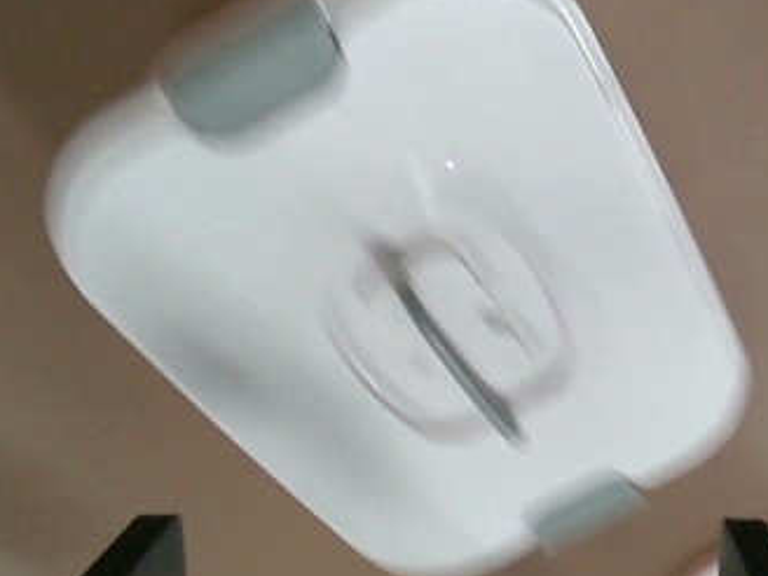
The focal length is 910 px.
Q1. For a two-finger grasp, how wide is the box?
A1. My estimate is 9.3 inches.

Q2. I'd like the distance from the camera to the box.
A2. It's 15.3 inches away.

